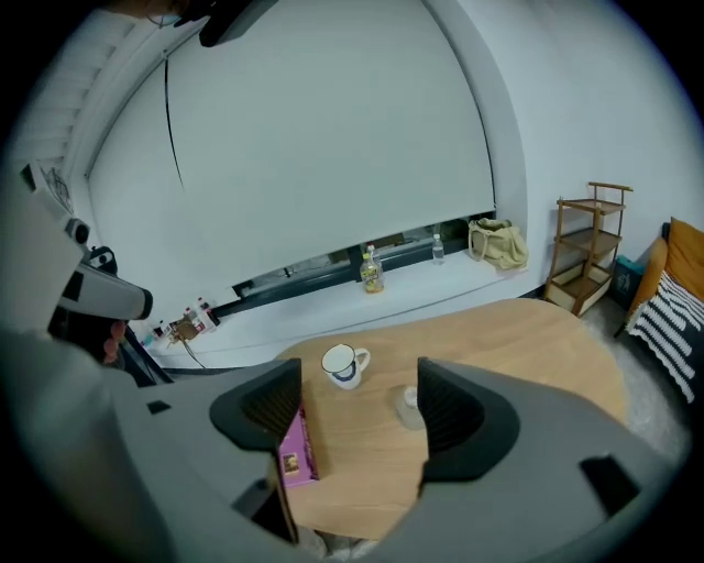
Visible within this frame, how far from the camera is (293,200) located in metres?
0.738

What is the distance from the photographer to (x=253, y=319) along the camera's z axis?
97.6cm

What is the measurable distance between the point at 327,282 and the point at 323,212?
17.70 inches

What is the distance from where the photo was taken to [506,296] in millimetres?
793

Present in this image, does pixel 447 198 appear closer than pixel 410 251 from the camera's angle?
Yes

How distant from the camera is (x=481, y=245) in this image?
30.21 inches

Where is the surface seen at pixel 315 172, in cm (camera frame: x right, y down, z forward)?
(-18.3, -51.5, 68.9)

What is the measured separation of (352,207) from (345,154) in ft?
0.832

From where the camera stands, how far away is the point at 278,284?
117.6 centimetres

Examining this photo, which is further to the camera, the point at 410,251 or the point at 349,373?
the point at 410,251

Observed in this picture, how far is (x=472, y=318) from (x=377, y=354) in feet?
0.980

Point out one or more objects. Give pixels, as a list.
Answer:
- wooden shelf (584, 246)
- white mug (344, 365)
- small container (409, 405)

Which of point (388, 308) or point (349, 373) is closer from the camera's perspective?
point (349, 373)

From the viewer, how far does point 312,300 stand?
3.150ft

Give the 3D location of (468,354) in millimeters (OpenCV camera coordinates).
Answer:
(275, 177, 339)

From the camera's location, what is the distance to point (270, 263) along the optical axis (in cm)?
86.4

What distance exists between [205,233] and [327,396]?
1.065 m

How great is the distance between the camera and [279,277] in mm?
1169
